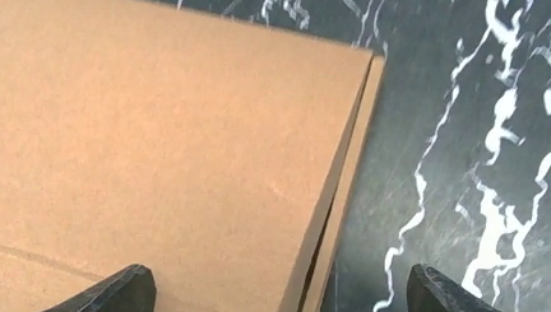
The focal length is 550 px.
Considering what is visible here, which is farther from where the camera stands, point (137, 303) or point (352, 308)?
point (352, 308)

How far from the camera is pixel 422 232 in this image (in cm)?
24.4

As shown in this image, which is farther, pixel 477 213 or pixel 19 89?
pixel 477 213

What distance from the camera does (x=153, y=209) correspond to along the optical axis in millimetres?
176

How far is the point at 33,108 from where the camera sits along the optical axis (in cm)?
20.3

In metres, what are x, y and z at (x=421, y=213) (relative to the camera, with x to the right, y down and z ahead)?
(0.066, 0.026, 0.245)

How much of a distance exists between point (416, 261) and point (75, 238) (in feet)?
0.48

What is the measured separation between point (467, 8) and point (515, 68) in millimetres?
36

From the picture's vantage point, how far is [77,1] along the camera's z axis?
24.8 centimetres

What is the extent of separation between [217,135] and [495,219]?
13.0 centimetres

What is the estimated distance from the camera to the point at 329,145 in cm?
19.8

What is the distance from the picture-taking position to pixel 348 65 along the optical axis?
228 mm

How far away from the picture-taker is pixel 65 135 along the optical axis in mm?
195

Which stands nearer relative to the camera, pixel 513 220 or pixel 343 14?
pixel 513 220

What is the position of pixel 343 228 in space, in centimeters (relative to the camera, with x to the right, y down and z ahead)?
(3.1, 3.3, 24.9)

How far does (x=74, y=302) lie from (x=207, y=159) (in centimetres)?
8.6

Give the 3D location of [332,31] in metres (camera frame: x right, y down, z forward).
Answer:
(0.027, -0.059, 0.268)

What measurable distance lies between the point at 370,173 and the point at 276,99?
0.07 meters

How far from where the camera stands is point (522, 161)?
0.24 meters

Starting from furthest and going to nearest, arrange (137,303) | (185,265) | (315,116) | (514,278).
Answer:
(514,278), (315,116), (185,265), (137,303)

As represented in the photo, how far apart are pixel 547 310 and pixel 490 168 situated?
67mm

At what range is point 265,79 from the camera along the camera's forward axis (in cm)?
21.9

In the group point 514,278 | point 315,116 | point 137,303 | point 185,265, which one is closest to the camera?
point 137,303
